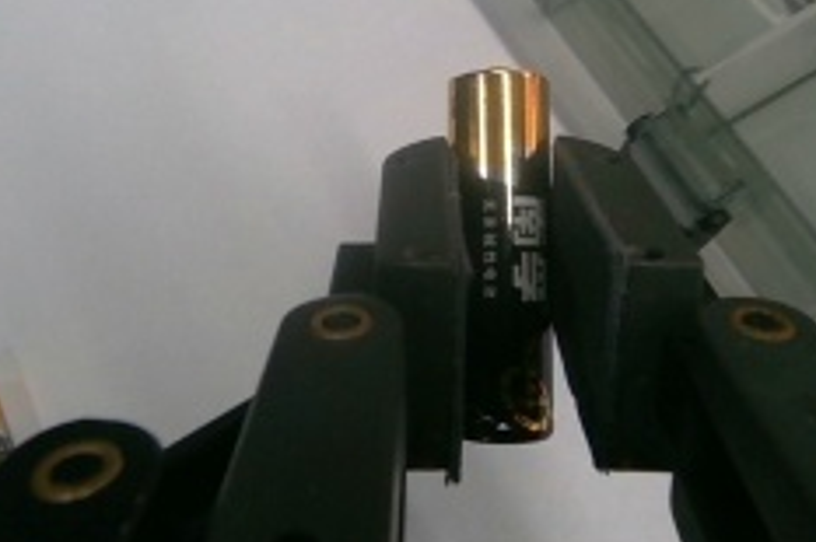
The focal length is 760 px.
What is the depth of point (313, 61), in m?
0.198
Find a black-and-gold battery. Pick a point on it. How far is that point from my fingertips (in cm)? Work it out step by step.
Where the fingertips would meet: pixel (489, 215), depth ≈ 11.2 cm
Black-and-gold battery: pixel (499, 96), depth ≈ 10.5 cm
Forward = object depth − fingertip depth = 10.5 − 11.2 = -0.7 cm
Right of the fingertips ≈ 0.1 cm
Down from the fingertips ≈ -1.7 cm
Straight-line distance = √(forward² + right² + down²) = √((-0.7)² + 0.1² + (-1.7)²) = 1.8 cm
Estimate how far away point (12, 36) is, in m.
0.210
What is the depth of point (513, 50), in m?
0.194
